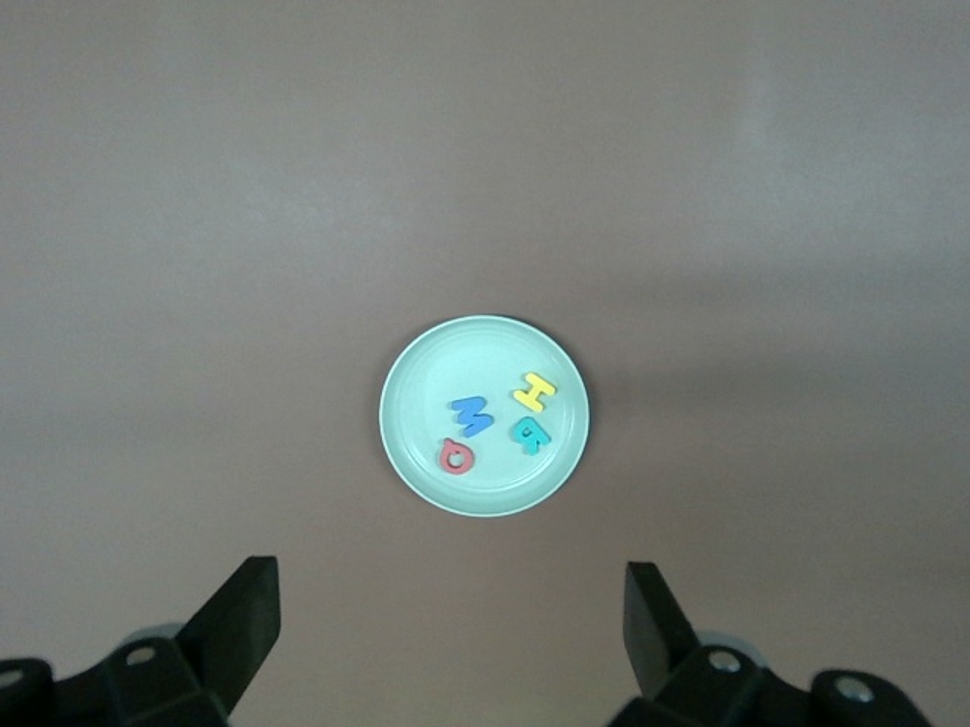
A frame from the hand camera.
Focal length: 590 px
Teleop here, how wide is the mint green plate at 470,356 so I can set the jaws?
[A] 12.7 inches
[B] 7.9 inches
B
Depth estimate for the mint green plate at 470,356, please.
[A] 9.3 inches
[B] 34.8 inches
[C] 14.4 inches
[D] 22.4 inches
D
